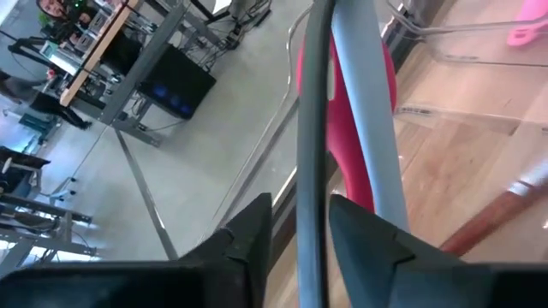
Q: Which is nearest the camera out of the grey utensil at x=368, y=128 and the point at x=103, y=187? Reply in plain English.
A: The grey utensil at x=368, y=128 is closer.
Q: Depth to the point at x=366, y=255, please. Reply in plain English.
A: About 0.07 m.
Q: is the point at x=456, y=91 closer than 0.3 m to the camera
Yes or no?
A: yes
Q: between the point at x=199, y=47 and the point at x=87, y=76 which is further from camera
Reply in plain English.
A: It's the point at x=199, y=47.
